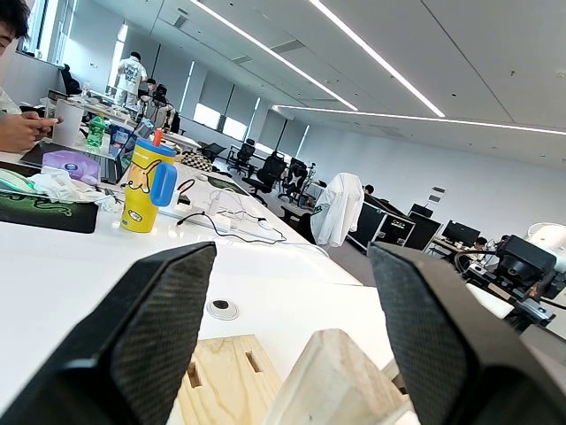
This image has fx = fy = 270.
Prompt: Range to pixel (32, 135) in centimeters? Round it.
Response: ~82 centimeters

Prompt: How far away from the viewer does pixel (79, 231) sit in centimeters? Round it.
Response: ~54 centimeters

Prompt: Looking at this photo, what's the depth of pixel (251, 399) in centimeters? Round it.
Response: ~31 centimeters

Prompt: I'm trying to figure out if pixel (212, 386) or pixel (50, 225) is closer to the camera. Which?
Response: pixel (212, 386)

